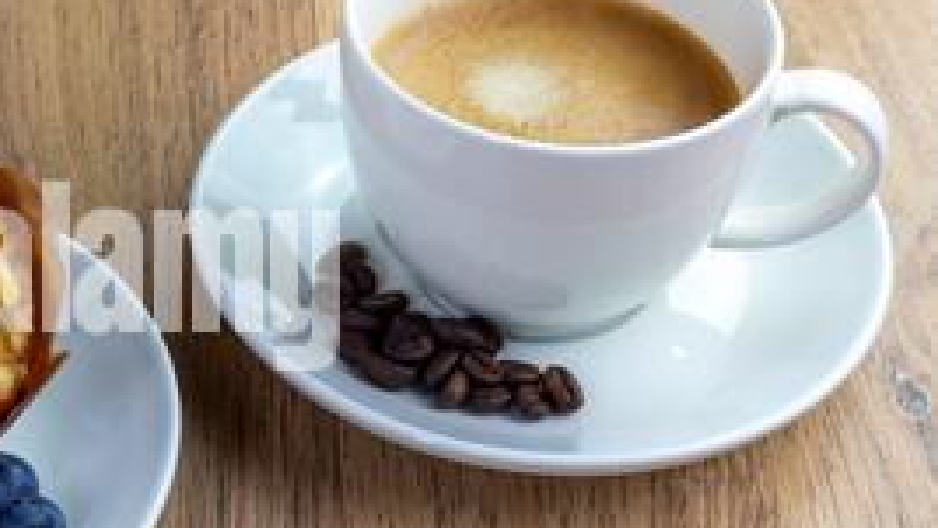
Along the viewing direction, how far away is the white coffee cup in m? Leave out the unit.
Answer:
0.575
